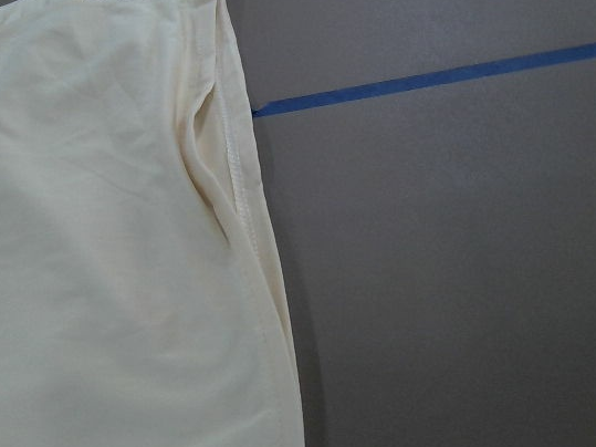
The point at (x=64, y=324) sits 30.0 cm from the camera.
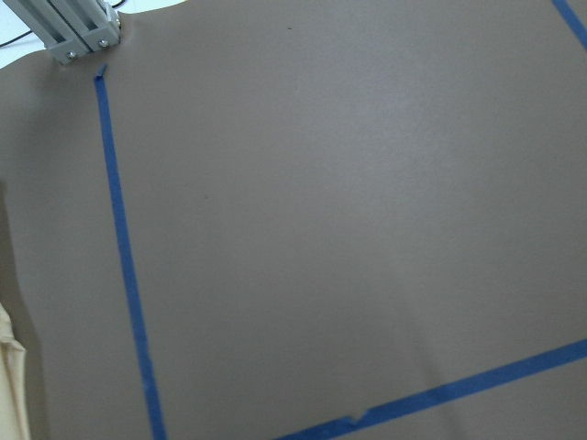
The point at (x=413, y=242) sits 30.1 cm from the camera.
